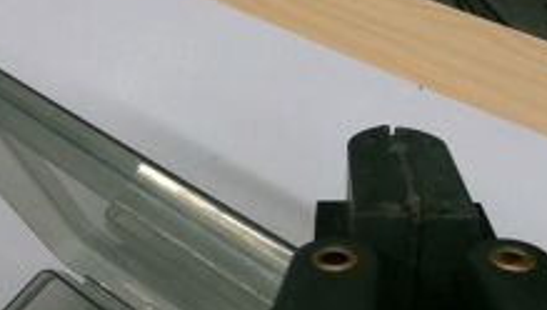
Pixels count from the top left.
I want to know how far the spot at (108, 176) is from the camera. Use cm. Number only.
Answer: 12.5
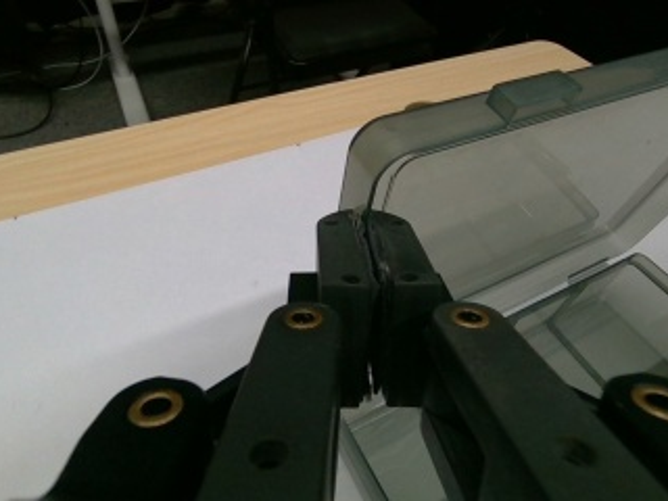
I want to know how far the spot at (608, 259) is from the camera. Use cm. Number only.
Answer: 25.4
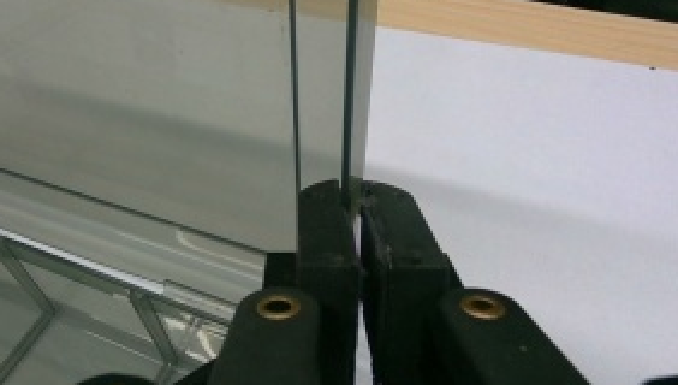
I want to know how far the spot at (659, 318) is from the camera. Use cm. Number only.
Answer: 17.3
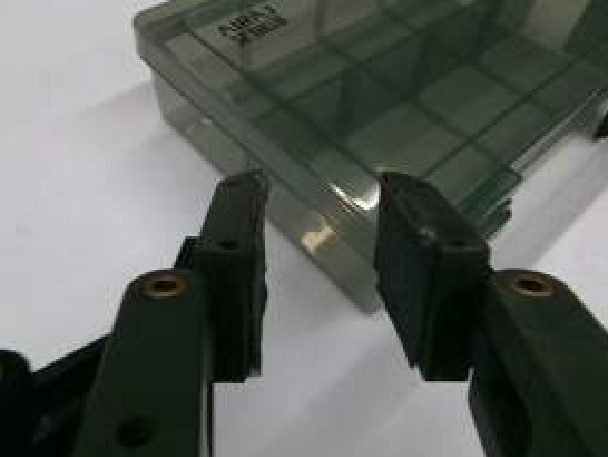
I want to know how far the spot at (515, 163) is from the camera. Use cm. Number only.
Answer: 14.9
